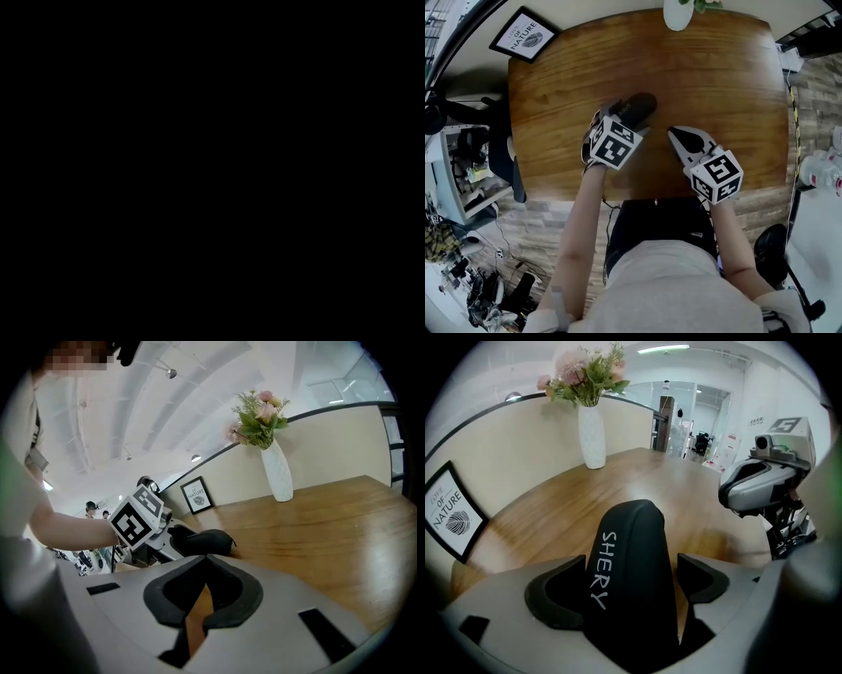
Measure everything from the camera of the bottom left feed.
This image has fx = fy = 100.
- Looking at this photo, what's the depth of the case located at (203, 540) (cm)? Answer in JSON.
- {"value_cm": 18.4}
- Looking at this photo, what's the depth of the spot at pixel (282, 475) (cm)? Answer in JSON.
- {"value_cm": 24.2}
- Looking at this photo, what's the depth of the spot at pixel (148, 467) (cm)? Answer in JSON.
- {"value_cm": 402.9}
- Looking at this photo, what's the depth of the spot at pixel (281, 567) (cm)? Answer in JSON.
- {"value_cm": 11.2}
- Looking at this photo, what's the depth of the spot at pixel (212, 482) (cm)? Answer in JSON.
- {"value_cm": 55.3}
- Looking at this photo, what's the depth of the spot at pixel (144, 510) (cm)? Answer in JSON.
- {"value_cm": 12.5}
